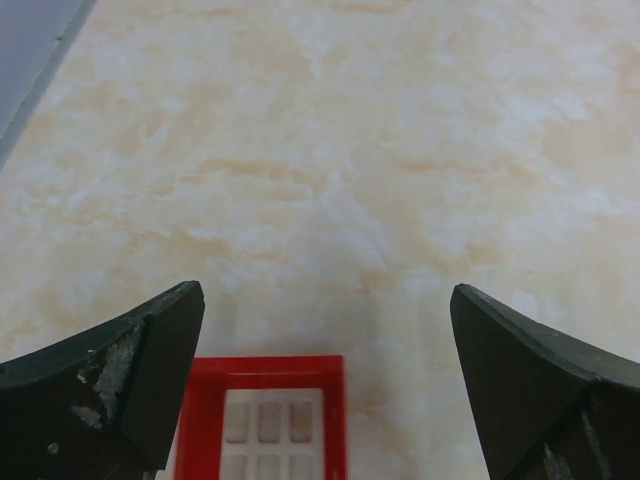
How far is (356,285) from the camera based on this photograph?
8.44 inches

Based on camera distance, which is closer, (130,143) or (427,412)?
(427,412)

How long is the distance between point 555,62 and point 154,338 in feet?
0.920

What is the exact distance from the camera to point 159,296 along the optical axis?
12.7cm

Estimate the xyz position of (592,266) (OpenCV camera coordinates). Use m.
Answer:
(0.135, 0.013, 0.211)

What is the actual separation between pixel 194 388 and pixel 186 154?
5.51 inches

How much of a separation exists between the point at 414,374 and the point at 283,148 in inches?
5.60

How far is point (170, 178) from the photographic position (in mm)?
248

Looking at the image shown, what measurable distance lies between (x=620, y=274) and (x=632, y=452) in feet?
0.593

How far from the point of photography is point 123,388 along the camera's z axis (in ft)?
0.304

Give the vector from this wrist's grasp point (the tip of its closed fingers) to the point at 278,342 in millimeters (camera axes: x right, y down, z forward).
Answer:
(-21, 29, 56)

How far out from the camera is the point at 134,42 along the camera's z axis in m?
0.296

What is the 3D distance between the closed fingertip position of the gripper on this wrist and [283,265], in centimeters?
7.5

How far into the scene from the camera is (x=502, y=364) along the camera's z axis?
105mm

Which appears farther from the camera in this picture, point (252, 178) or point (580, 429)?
point (252, 178)

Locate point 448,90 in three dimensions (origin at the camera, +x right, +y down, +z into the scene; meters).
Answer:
(0.078, -0.091, 0.262)

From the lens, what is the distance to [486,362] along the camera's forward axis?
115mm

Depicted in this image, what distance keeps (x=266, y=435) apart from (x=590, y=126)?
0.789 feet

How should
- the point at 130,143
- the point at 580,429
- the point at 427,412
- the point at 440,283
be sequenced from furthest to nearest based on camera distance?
1. the point at 130,143
2. the point at 440,283
3. the point at 427,412
4. the point at 580,429

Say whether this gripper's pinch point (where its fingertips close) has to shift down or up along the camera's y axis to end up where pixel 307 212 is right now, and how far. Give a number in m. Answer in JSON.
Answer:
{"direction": "up", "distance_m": 0.034}

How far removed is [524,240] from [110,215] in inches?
8.75

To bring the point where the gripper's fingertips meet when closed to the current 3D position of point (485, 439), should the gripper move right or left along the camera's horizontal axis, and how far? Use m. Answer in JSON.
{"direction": "right", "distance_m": 0.043}

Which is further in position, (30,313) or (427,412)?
(30,313)

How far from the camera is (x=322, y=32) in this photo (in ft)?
0.947

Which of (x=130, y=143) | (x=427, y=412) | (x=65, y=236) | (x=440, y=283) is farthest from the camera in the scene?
(x=130, y=143)

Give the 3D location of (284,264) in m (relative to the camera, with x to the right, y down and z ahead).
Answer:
(-0.018, 0.013, 0.222)

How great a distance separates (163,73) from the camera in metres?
0.282
